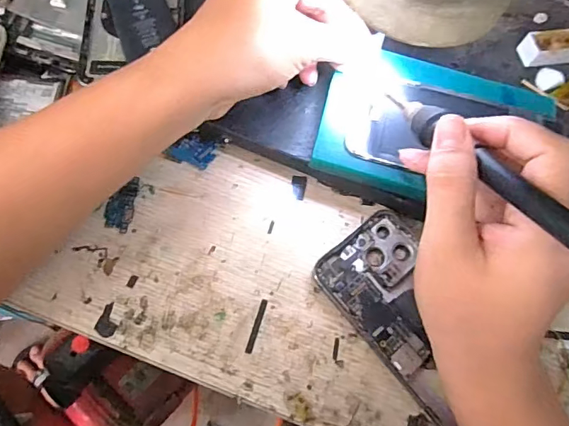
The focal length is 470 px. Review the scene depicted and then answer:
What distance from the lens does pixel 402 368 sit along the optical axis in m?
0.310

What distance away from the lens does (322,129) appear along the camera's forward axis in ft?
1.081

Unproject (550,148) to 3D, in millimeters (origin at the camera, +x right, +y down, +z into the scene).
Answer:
(125, -30, 227)

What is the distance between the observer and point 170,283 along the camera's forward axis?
0.317 metres

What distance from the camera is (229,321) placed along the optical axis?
313 mm

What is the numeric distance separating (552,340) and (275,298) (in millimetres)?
194

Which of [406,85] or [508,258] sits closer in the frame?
[508,258]

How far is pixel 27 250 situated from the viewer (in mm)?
271

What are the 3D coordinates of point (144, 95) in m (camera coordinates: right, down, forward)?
(-0.076, -0.063, 0.248)

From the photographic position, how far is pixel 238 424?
0.978 m

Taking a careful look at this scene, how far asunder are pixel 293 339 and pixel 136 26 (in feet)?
0.833

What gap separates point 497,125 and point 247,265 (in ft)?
0.585

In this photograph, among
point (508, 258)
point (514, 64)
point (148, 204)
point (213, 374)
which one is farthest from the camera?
point (514, 64)

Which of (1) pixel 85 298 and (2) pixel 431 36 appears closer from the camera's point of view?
(2) pixel 431 36

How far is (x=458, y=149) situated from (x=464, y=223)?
1.47 inches

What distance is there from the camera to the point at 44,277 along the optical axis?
1.018 feet

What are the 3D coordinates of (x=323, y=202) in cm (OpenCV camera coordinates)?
(2.8, -0.8, 35.3)

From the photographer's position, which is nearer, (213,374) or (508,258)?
(508,258)

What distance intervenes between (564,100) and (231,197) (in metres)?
0.273

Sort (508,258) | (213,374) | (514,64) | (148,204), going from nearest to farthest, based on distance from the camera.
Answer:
(508,258)
(213,374)
(148,204)
(514,64)

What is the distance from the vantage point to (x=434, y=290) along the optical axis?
0.808 ft

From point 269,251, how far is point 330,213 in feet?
0.181

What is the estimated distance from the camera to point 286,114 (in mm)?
350
